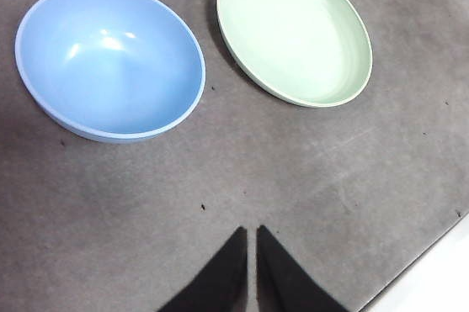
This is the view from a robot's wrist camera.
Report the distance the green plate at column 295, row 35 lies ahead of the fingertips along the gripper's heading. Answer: Approximately 36.7 centimeters
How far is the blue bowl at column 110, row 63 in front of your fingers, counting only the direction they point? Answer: Approximately 23.2 centimeters
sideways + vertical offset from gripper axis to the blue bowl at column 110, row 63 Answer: Left: 12.4 centimeters; up: 2.2 centimeters
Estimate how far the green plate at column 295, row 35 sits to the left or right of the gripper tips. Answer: Right: 5.0 centimeters
